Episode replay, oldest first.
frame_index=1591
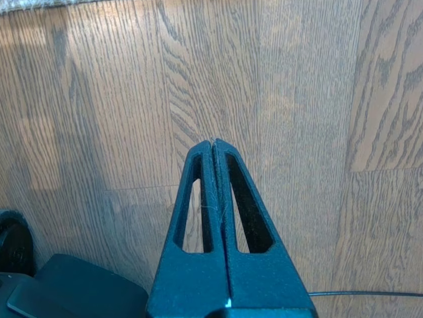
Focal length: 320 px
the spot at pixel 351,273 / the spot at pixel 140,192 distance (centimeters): 39
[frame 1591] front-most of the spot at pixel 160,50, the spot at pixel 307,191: spot at pixel 160,50
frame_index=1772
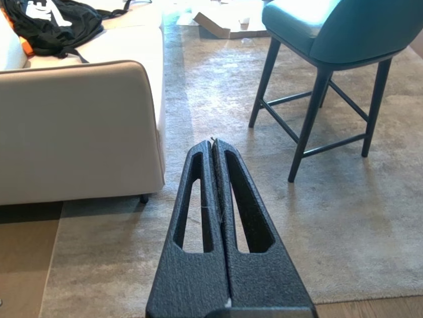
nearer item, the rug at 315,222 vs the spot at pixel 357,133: rug at 315,222
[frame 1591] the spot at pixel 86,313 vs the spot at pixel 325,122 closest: spot at pixel 86,313
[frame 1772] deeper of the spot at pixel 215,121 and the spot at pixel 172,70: spot at pixel 172,70
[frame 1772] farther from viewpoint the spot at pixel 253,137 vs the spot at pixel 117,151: spot at pixel 253,137
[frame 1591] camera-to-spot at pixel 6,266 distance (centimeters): 45
